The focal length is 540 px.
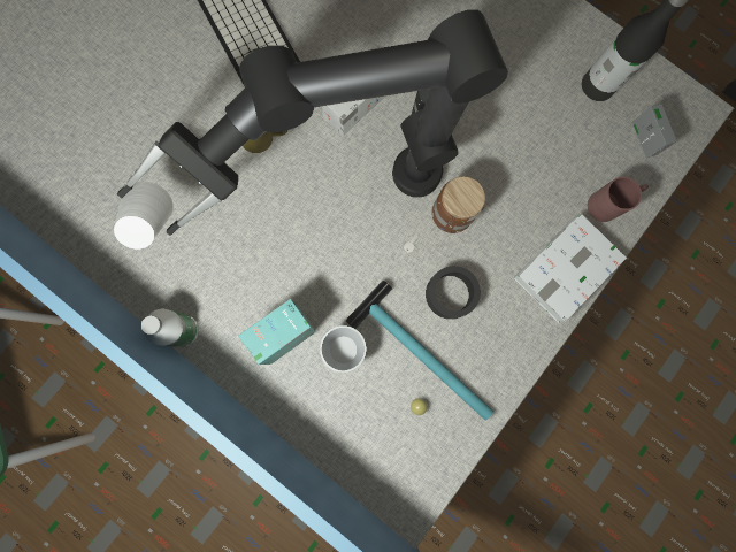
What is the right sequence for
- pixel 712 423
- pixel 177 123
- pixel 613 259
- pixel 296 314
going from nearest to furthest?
pixel 177 123 < pixel 296 314 < pixel 613 259 < pixel 712 423

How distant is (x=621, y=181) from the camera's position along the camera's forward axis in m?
1.066

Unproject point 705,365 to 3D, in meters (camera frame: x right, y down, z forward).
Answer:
(1.112, 0.294, 1.767)

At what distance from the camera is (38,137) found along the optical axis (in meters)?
1.108

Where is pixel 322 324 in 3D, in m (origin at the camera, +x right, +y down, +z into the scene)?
(-0.091, 0.098, 1.070)

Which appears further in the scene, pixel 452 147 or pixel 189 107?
pixel 189 107

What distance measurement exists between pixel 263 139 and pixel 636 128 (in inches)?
31.20

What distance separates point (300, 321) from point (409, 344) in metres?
0.247

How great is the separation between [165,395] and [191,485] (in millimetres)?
1020

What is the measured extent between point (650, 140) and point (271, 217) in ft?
2.644

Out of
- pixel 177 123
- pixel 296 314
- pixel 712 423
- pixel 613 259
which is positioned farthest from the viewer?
pixel 712 423

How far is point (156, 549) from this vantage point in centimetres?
161.5

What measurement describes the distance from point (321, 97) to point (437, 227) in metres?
0.470

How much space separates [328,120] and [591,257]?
608 mm

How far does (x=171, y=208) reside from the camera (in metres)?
0.857

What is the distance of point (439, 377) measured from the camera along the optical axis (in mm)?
1046

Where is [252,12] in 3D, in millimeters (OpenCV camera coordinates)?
(-248, -567, 1152)

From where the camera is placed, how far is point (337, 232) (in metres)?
1.101

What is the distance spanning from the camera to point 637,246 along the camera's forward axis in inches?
71.71

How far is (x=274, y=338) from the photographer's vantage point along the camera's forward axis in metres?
0.899

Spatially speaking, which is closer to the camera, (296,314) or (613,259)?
(296,314)

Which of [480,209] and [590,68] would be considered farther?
[590,68]

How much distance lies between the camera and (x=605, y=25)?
1199mm
